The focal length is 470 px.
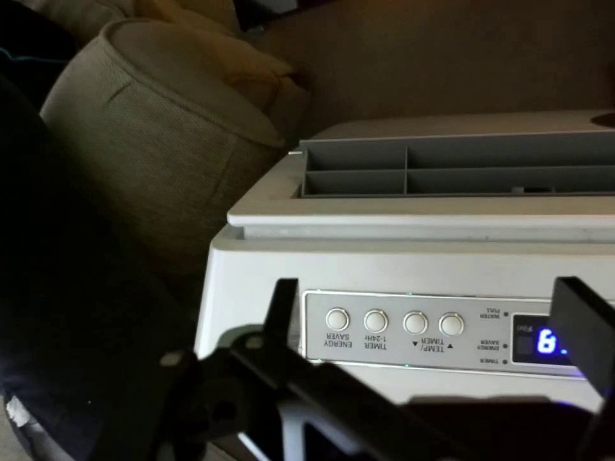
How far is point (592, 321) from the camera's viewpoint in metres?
0.13

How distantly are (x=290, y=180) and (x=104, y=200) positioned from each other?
0.651ft

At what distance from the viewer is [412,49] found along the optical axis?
3.354 feet

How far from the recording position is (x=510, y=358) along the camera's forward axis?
0.28m

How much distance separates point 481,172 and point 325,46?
82.0 centimetres

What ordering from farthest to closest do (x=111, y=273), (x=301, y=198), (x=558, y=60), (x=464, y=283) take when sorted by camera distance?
(x=558, y=60), (x=111, y=273), (x=301, y=198), (x=464, y=283)

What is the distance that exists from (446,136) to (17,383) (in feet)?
1.28

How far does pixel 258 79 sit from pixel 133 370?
0.64 meters

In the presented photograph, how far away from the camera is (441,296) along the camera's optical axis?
29.5cm

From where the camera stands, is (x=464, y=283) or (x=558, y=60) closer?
(x=464, y=283)

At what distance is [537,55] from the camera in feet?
3.13

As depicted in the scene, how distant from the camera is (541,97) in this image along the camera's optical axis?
37.97 inches

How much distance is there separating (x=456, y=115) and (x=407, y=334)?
2.712 feet

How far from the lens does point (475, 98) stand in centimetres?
100.2

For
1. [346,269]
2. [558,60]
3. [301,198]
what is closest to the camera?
[346,269]

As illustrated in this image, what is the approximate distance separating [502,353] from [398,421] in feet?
0.78

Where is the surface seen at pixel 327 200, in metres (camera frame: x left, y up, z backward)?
(-0.015, 0.022, -0.343)

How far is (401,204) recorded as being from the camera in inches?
12.62

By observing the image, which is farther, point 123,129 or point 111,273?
point 123,129

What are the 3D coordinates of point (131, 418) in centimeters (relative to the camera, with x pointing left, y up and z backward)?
(3.3, -3.5, -9.1)

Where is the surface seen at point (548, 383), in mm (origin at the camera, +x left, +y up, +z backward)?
(-148, -94, -279)

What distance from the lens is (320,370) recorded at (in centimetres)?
9.6
